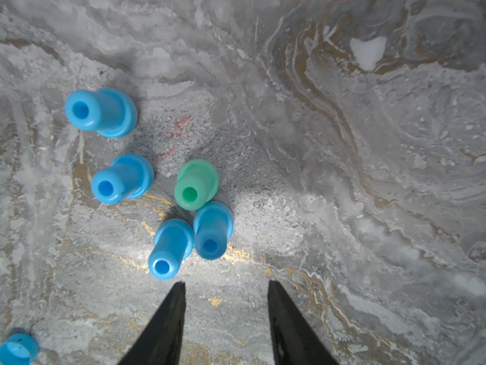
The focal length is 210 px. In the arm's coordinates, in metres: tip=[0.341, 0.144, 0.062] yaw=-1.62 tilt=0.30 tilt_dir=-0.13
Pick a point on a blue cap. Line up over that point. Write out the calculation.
Blue cap: pixel (18, 351)
Going straight down, the gripper lands at: (228, 239)
Gap right in the picture ≈ -0.167 m
Gap up in the picture ≈ -0.089 m
Picture right, in the arm's axes = (cos(yaw), sin(yaw)) = (cos(-1.62), sin(-1.62)) = (-0.049, -0.999)
Picture up, in the arm's axes = (-sin(yaw), cos(yaw)) = (0.999, -0.049)
Move = gap right * picture right + gap up * picture up = -0.167 * (-0.049, -0.999) + (-0.089) * (0.999, -0.049) = (-0.081, 0.171) m
New position = tip + move = (0.341, 0.144) + (-0.081, 0.171) = (0.260, 0.315) m
Distance to move = sqrt((-0.081)^2 + 0.171^2) = 0.189 m
Lined up before the move (within 0.02 m)? 0.189 >= 0.02, so no
